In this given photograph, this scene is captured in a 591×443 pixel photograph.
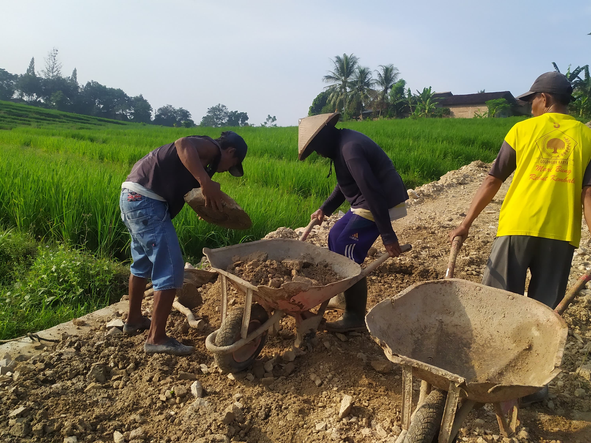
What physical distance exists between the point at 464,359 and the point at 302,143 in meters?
1.56

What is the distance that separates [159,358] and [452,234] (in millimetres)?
1823

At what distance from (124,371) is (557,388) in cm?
244

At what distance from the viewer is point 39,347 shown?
269 centimetres

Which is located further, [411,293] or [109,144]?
[109,144]

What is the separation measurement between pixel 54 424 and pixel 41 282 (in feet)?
5.69

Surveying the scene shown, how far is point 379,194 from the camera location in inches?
101

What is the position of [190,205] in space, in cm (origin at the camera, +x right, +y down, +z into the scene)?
(-67, -10, 280)

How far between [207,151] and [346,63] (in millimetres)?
49131

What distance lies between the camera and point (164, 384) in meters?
2.36

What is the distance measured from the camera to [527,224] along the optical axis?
6.96ft

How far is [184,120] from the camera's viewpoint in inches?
2723

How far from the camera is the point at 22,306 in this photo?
318 cm

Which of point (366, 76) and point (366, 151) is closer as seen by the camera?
point (366, 151)

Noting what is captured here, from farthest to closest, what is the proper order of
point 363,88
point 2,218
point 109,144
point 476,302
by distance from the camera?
point 363,88, point 109,144, point 2,218, point 476,302

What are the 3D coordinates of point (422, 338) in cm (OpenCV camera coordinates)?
(64, 59, 215)

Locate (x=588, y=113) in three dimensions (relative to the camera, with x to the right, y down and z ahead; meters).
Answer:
(21.08, -7.75, 30.02)

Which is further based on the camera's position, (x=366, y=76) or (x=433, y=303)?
(x=366, y=76)

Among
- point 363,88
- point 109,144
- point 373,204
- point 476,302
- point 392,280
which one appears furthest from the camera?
point 363,88

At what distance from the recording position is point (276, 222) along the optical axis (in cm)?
511

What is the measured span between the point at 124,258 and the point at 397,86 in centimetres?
4143

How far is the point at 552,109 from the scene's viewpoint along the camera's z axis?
7.16 ft

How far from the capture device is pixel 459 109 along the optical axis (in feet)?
129
